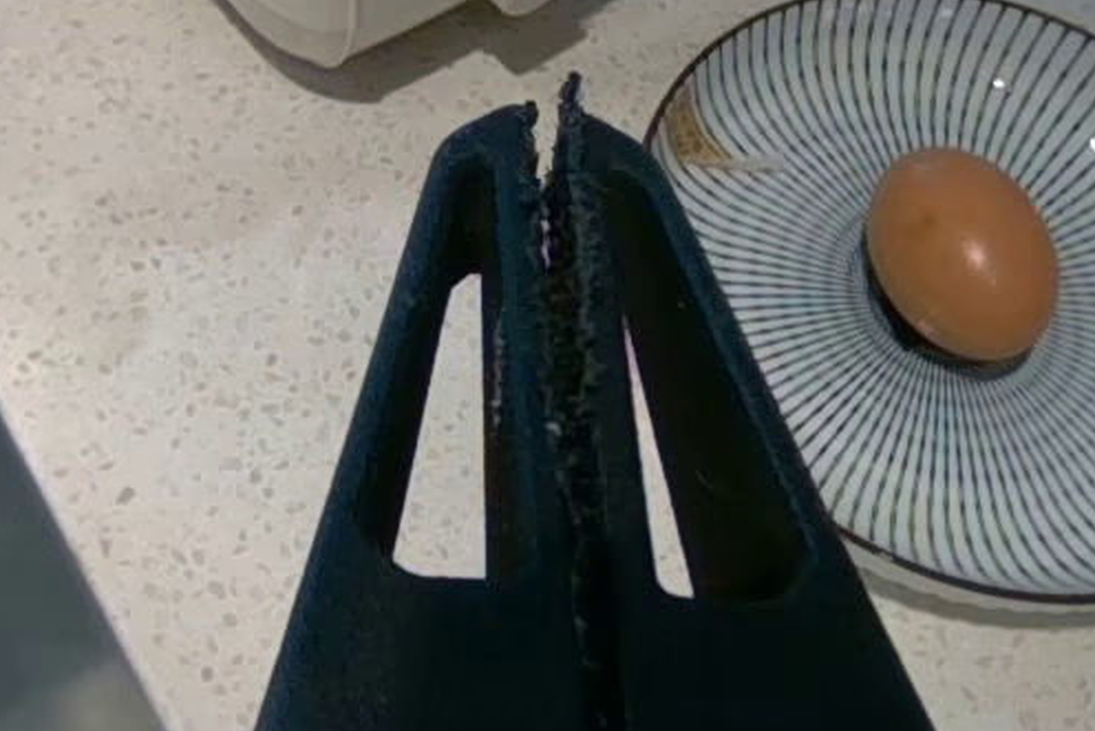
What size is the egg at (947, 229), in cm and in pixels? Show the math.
Physical size ~ 5.9 cm
Opposite edges: (907, 154), (1017, 358)
Apparent size = sqrt((1017 - 907)**2 + (358 - 154)**2) = 232 px
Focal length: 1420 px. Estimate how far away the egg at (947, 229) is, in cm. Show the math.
Depth = focal length * physical size / apparent size = 1420 * 5.9 / 232 = 36.1 cm
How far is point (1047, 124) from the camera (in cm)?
41.3
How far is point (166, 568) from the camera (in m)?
0.339
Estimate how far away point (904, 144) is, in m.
0.413
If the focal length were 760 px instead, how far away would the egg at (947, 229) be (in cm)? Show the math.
Depth = focal length * physical size / apparent size = 760 * 5.9 / 232 = 19.3 cm
